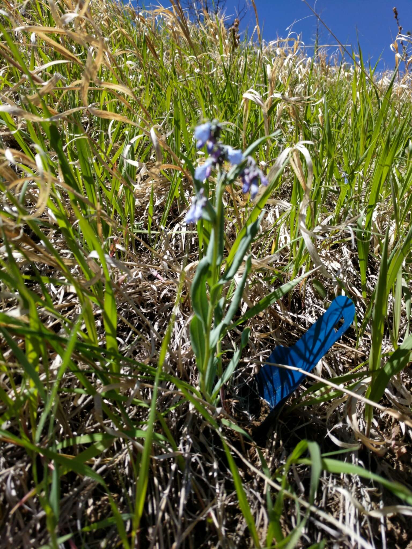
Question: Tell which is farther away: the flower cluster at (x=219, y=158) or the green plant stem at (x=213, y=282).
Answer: The green plant stem

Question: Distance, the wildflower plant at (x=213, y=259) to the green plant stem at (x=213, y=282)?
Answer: 44 millimetres

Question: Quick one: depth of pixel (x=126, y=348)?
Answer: 456 millimetres

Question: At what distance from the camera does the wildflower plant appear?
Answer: 324 millimetres

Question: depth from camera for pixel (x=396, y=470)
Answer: 408 millimetres

